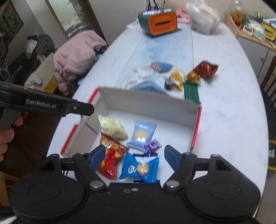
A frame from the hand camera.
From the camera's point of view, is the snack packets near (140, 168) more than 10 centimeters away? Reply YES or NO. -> YES
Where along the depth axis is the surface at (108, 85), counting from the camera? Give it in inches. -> Around 19.9 inches
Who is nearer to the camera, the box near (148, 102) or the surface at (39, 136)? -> The box near (148, 102)
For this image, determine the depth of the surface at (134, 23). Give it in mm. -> Around 818 millimeters
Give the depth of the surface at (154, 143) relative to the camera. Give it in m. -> Around 0.323 meters
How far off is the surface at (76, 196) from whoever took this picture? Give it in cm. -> Around 4.4 centimeters
